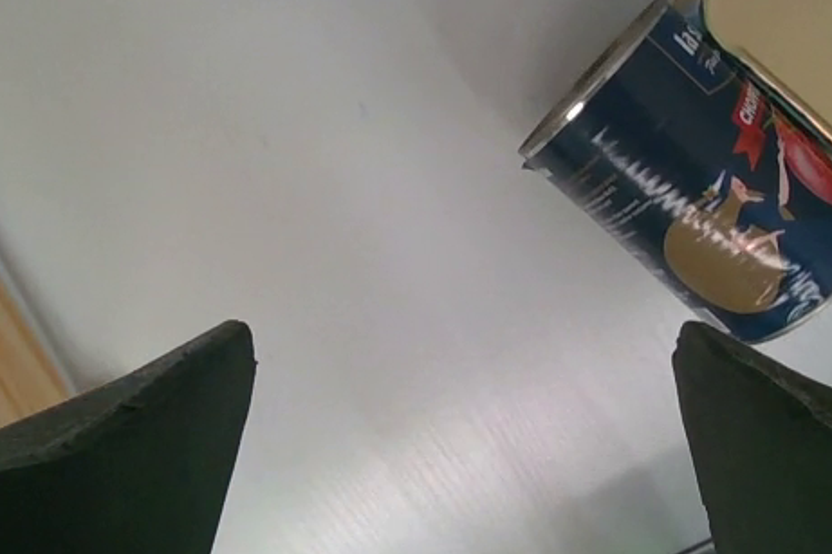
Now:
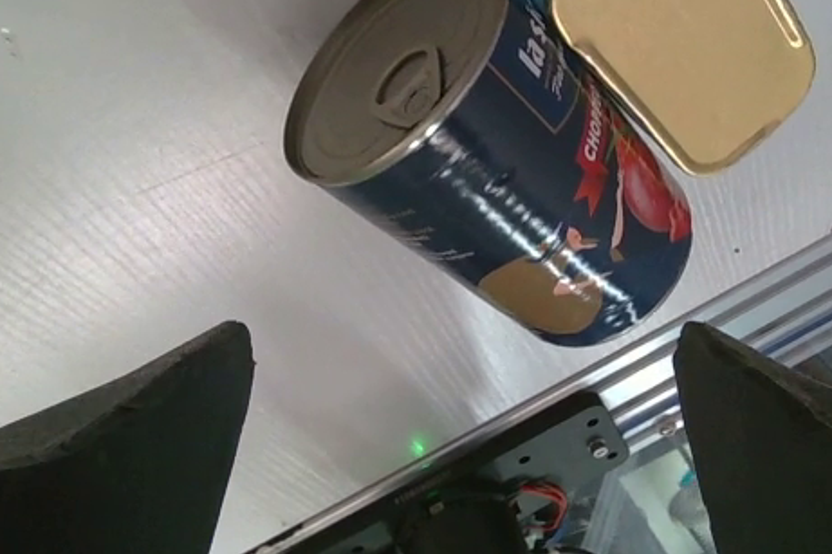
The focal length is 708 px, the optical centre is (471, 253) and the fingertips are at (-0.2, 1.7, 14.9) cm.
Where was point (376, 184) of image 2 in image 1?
[562, 139]
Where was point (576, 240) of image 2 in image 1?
[741, 191]
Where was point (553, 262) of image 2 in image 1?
[722, 212]
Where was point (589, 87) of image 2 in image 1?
[744, 80]
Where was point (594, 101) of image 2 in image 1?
[750, 89]
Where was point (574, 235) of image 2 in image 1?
[739, 185]
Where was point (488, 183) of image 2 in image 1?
[647, 131]
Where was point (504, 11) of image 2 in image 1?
[662, 12]
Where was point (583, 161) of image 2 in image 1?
[739, 122]
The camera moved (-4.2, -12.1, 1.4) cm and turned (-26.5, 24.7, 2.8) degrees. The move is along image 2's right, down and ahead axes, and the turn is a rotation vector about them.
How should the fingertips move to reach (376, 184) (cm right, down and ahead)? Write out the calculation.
Same point in image 1: (562, 139)
Lens distortion: small
With the camera's turn undone = (562, 139) rotated by (26.5, -24.7, -2.8) degrees = (211, -273)
Parallax in y = -273 - 184 = -457 px
Pixels from centre = -273 - 253 = -526 px
Depth = (focal length * move down - pixels from centre * move ahead) / parallax = (708 * (-12.1) - (-526) * 1.4) / (-457) = (-8566.8 - (-736.4)) / (-457) = -7830.4 / (-457) = 17.1 cm
Right of the camera = (x - centre x) * depth / focal length = (376 - 471) * 17.1 / 708 = -2.3 cm
Down from the camera = (y - centre y) * depth / focal length = (184 - 253) * 17.1 / 708 = -1.7 cm
From the fingertips = (right, down, depth) - fingertips = (-2.3, -1.7, 17.1) - (-0.2, 1.7, 14.9) = (-2.1, -3.4, 2.2) cm
Between the fingers? no
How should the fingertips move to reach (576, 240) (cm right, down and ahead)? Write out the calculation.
Same point in image 1: (741, 191)
Lens distortion: small
With the camera's turn undone = (741, 191) rotated by (26.5, -24.7, -2.8) degrees = (423, -175)
Parallax in y = -175 - 240 = -415 px
Pixels from centre = -175 - 253 = -428 px
Depth = (focal length * move down - pixels from centre * move ahead) / parallax = (708 * (-12.1) - (-428) * 1.4) / (-415) = (-8566.8 - (-599.2)) / (-415) = -7967.6 / (-415) = 19.2 cm
Right of the camera = (x - centre x) * depth / focal length = (576 - 471) * 19.2 / 708 = 2.8 cm
Down from the camera = (y - centre y) * depth / focal length = (240 - 253) * 19.2 / 708 = -0.4 cm
From the fingertips = (right, down, depth) - fingertips = (2.8, -0.4, 19.2) - (-0.2, 1.7, 14.9) = (3.0, -2.1, 4.3) cm
Between the fingers? no
